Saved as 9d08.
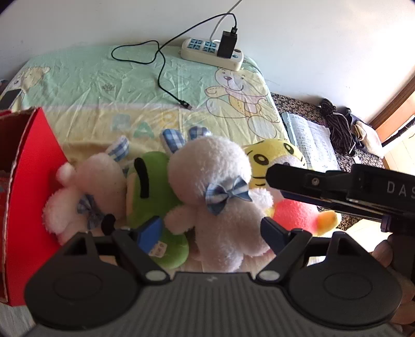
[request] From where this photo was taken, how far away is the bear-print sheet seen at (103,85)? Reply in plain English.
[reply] From the viewpoint of this photo, the bear-print sheet seen at (103,85) is 0.330 m away.
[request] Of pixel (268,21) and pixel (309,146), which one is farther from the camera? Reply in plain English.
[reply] Between pixel (309,146) and pixel (268,21), the more distant from the lens is pixel (309,146).
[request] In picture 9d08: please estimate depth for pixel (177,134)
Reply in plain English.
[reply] From where the picture was taken, pixel (177,134) is about 0.176 m away.
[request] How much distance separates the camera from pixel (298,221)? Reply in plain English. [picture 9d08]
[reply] The distance from the camera to pixel (298,221) is 0.221 m.
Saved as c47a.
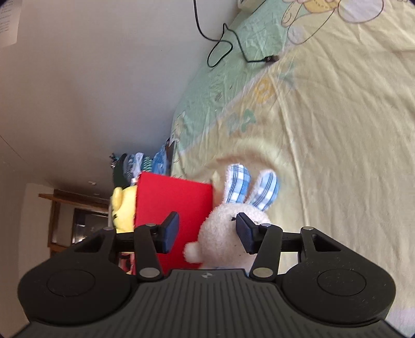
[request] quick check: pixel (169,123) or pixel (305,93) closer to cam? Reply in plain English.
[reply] In the comparison between pixel (169,123) and pixel (305,93), the closer to the camera is pixel (305,93).
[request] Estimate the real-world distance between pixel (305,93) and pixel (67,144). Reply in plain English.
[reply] The straight-line distance between pixel (305,93) and pixel (67,144) is 1.355 m.
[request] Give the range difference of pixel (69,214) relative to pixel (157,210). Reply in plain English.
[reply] The distance from the camera to pixel (69,214) exceeds that to pixel (157,210) by 3.254 m.
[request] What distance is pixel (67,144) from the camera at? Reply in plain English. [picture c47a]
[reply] From where the picture was taken, pixel (67,144) is about 1.033 m away.
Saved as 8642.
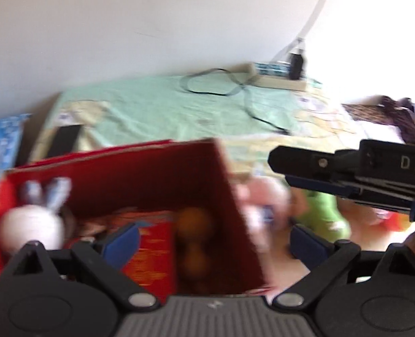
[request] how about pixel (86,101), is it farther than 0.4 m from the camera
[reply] yes
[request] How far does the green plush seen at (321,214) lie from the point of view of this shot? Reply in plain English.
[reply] The distance from the camera to the green plush seen at (321,214) is 0.302 m.
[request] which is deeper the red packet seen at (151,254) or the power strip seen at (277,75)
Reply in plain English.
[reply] Looking at the red packet seen at (151,254) and the power strip seen at (277,75), the one further back is the power strip.
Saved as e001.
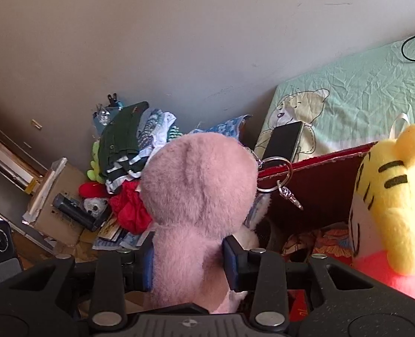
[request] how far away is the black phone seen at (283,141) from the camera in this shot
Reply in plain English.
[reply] Seen from the camera, the black phone seen at (283,141) lies at a depth of 0.520 m.
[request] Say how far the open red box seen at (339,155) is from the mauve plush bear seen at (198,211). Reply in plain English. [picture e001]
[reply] The distance from the open red box seen at (339,155) to the mauve plush bear seen at (198,211) is 0.188 m.
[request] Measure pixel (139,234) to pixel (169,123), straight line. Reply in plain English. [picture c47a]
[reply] The distance from pixel (139,234) to pixel (169,123) is 0.839 m.
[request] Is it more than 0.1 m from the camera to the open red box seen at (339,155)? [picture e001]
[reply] yes
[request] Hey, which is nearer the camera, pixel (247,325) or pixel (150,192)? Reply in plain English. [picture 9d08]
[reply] Between pixel (150,192) and pixel (247,325), the nearer to the camera turns out to be pixel (247,325).
